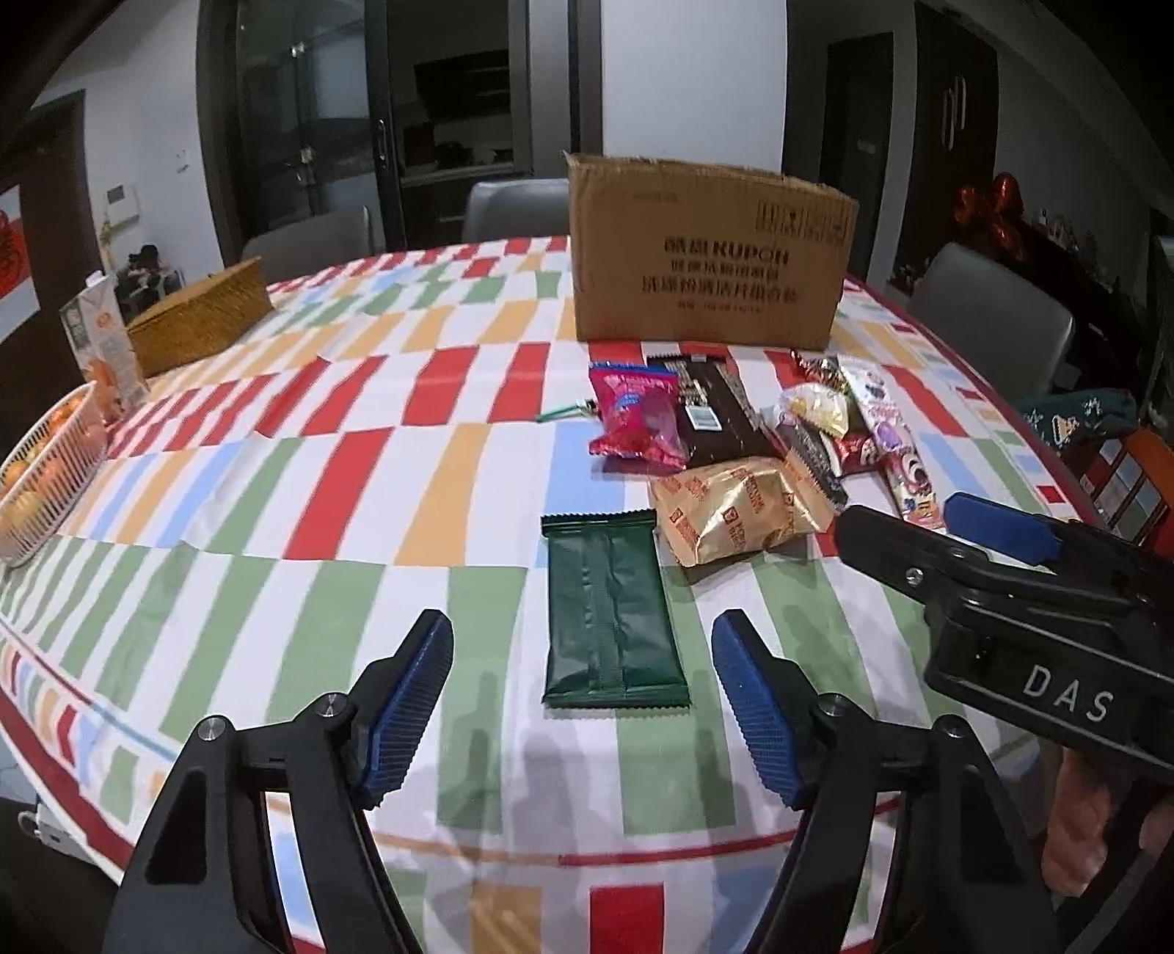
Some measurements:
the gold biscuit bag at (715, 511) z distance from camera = 0.187 meters
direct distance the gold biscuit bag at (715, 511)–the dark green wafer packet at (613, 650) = 0.072 meters
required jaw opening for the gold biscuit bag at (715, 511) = 0.042 meters
